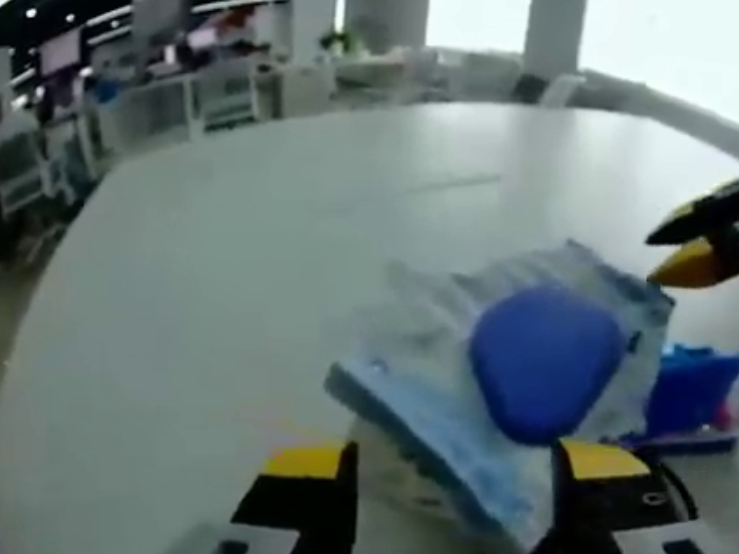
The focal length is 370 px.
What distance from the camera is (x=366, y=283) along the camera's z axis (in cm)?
34.3

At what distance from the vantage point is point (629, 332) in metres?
0.187

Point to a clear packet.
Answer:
(696,390)

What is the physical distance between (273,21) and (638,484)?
6123 millimetres

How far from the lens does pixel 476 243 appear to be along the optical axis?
1.285ft

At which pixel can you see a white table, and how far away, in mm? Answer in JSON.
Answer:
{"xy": [193, 282], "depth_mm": 359}

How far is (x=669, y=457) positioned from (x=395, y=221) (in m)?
0.371

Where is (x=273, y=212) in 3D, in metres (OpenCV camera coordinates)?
(-0.128, -0.084, 0.473)

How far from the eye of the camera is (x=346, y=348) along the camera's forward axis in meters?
0.279

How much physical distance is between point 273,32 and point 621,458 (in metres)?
6.106

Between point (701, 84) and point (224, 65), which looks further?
point (224, 65)

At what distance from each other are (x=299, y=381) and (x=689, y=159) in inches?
51.25

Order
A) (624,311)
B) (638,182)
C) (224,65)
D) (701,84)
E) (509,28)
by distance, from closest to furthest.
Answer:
(624,311)
(638,182)
(701,84)
(224,65)
(509,28)

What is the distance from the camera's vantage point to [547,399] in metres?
0.150

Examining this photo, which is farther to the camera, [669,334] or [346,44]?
[346,44]

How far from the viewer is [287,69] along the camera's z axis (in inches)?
102.46

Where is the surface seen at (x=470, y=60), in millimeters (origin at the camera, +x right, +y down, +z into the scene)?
(649, -1577, 2283)

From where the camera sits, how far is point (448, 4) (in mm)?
3357

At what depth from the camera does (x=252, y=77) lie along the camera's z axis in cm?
254.9
